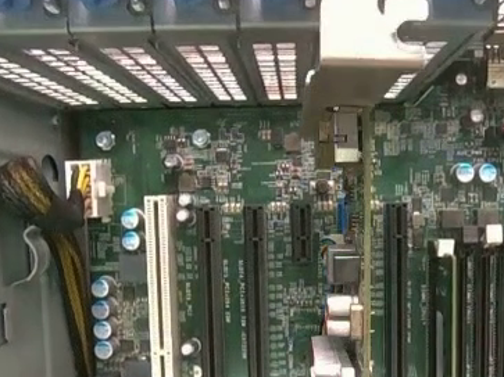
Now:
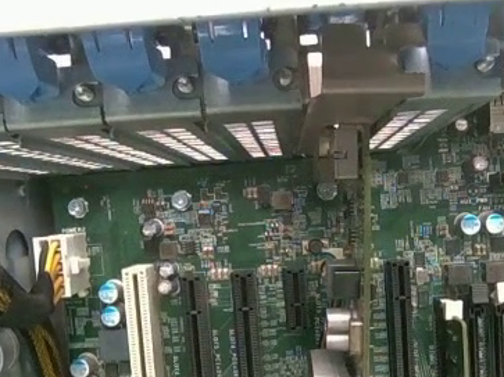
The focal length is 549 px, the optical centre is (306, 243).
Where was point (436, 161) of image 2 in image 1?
[437, 114]
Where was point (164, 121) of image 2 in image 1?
[203, 34]
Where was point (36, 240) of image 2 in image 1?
[68, 163]
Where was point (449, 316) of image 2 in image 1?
[441, 254]
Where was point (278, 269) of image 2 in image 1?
[286, 206]
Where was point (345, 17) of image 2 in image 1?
out of view
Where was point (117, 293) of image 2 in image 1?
[138, 220]
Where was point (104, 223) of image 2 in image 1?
[129, 156]
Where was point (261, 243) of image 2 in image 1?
[272, 181]
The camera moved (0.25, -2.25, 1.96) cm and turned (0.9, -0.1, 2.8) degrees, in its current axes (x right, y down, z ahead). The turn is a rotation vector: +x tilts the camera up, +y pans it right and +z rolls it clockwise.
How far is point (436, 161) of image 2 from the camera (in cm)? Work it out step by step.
Match in image 1: (437, 114)
Lens distortion: small
With the camera's turn undone = (437, 114) rotated by (-0.9, 0.1, -2.8) degrees = (431, 117)
Parallax in y = 117 - 161 = -44 px
Pixels from centre = 117 - 243 = -126 px
Depth = (focal length · move down - pixels from centre · move ahead) / parallax = (549 · (-2.25) - (-126) · 1.96) / (-44) = (-1235.25 - (-246.96)) / (-44) = -988.29 / (-44) = 22.5 cm
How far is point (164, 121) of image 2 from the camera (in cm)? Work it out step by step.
Match in image 1: (203, 34)
Lens distortion: small
With the camera's turn undone = (203, 34) rotated by (-0.9, 0.1, -2.8) degrees = (195, 49)
Parallax in y = 49 - 121 = -72 px
Pixels from centre = 49 - 243 = -194 px
Depth = (focal length · move down - pixels from centre · move ahead) / parallax = (549 · (-2.25) - (-194) · 1.96) / (-72) = (-1235.25 - (-380.24)) / (-72) = -855.01 / (-72) = 11.9 cm
